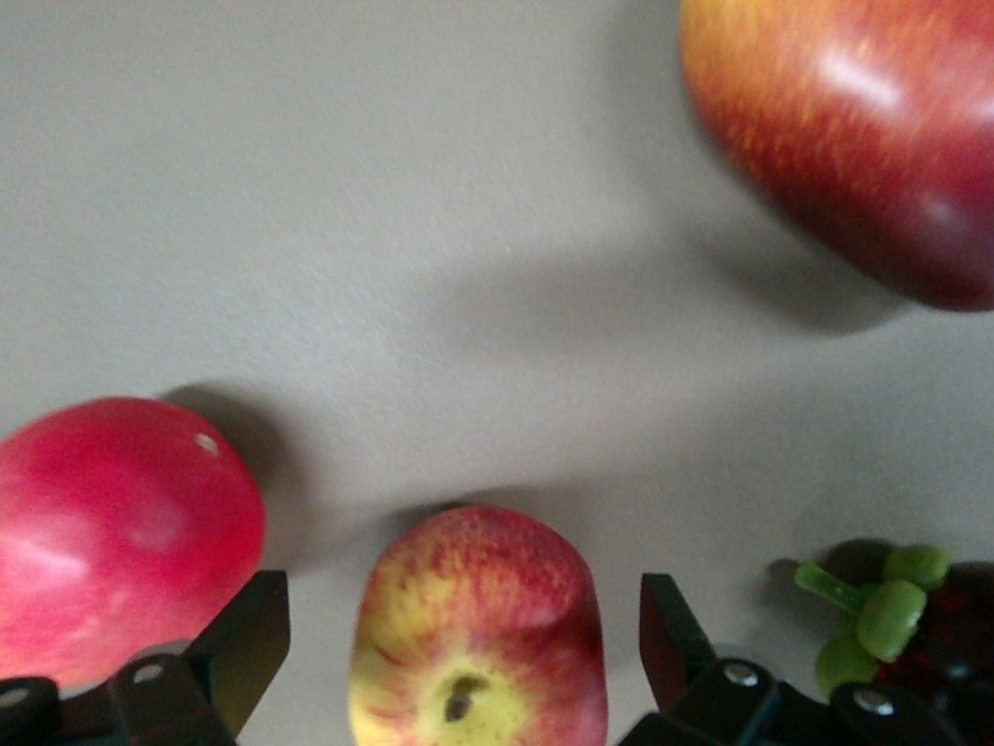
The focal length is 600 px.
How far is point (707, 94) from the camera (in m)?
0.15
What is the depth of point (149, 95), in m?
0.19
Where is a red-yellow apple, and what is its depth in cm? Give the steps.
Position in the image: (477, 651)
Edges: (357, 625), (600, 625)
Size in pixels = 600 - 357 = 243 px
Real size ~ 5.9 cm
Depth = focal length * real size / size in pixels = 600 * 5.9 / 243 = 14.6 cm
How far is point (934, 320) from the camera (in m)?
0.18
